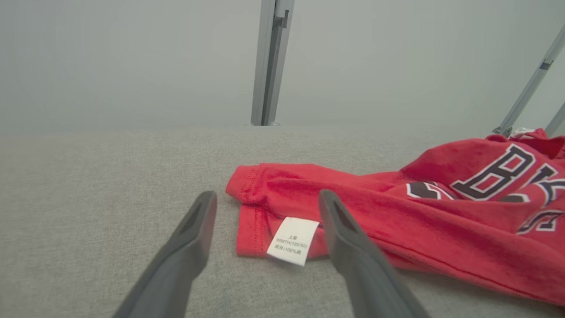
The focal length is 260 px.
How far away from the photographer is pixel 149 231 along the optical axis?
16.8 cm

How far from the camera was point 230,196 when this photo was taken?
0.211 m

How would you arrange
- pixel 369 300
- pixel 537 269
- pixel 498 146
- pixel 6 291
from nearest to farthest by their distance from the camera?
pixel 369 300 < pixel 6 291 < pixel 537 269 < pixel 498 146

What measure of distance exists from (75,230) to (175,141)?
0.155 m

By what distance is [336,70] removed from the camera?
0.675 metres

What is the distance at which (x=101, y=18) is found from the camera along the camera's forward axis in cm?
45.5

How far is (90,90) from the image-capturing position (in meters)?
0.504

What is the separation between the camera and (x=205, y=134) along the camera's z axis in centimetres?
32.8

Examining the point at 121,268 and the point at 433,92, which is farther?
the point at 433,92

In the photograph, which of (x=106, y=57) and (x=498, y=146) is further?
(x=106, y=57)

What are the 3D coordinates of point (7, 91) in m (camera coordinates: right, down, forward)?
(-0.521, -0.131, 0.452)

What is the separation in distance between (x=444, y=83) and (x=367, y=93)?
10.63 inches

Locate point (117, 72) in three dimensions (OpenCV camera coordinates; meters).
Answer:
(-0.330, -0.172, 0.506)

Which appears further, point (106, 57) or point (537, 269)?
point (106, 57)

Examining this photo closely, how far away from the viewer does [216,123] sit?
0.635m

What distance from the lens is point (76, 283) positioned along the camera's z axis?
129 mm

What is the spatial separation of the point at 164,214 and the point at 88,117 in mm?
490

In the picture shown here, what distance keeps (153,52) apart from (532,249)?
60.5 centimetres

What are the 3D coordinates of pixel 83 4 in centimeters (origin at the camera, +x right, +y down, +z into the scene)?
(-34.4, -26.9, 43.5)

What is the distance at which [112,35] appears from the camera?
474 mm

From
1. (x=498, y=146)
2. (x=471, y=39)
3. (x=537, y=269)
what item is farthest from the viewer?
(x=471, y=39)

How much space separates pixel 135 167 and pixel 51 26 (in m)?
0.413

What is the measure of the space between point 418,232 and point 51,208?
0.834 feet
